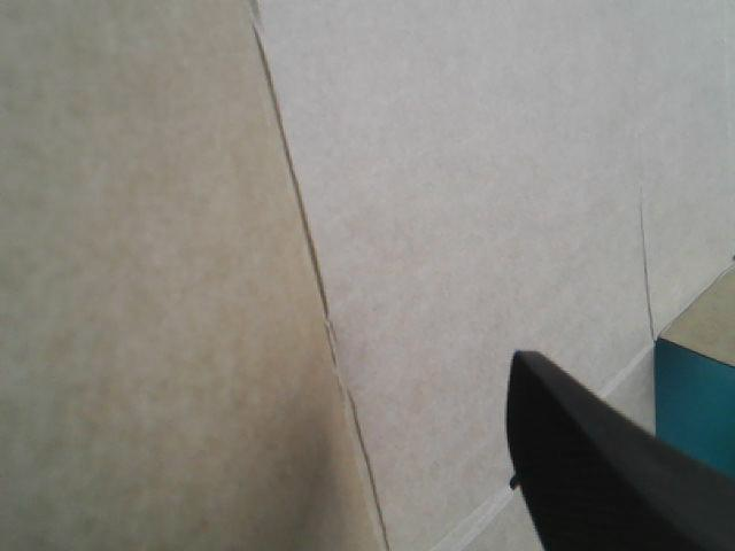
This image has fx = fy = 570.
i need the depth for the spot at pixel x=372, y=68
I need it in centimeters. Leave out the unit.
16.3

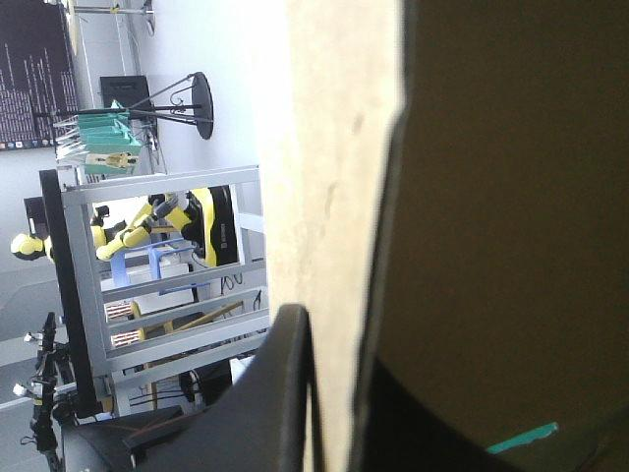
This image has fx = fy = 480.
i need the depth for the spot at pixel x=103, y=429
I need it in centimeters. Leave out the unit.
184.1

